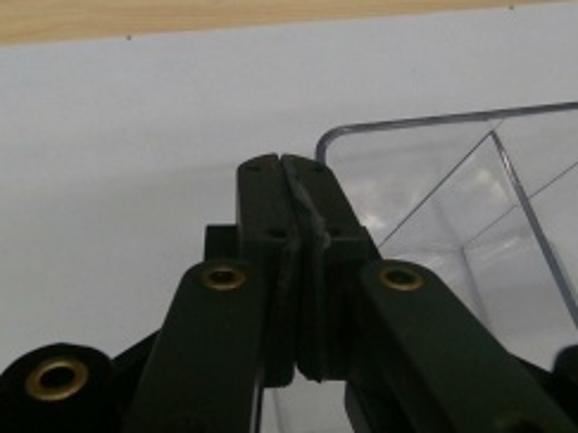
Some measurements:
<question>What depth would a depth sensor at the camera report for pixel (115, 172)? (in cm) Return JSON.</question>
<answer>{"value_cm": 19.9}</answer>
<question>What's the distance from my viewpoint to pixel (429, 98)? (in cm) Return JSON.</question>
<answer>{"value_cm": 24.2}</answer>
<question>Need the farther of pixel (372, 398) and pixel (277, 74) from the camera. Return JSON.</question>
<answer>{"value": "pixel (277, 74)"}</answer>
